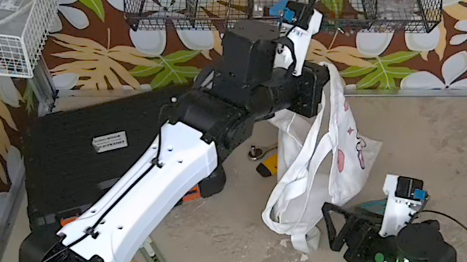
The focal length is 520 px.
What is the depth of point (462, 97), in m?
1.26
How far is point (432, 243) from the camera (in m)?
0.63
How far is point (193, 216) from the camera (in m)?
1.02
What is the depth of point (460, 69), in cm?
122.4
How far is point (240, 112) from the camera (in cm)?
59.0
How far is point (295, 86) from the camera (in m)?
0.69
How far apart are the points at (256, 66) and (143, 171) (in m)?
0.18
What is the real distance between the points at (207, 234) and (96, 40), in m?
0.52
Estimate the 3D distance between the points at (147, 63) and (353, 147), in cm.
57.8
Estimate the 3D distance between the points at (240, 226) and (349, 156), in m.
0.28
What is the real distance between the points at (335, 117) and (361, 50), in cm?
44.3
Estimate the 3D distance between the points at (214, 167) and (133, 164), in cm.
9.5
